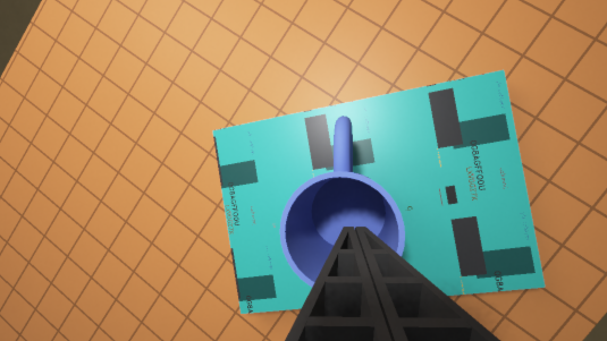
Which is nearer to the fingertips of the gripper, the book or the mug?

the mug

How far forward must the end effector still travel before its fingertips come level with pixel column 438, row 45? Use centimetres.

around 14.2 cm

which way to nudge the arm for pixel column 438, row 45, left or right

right

Up-down offset from the TCP line to pixel column 438, row 45, per the wrist camera? Use centimetres.

up: 10.4 cm

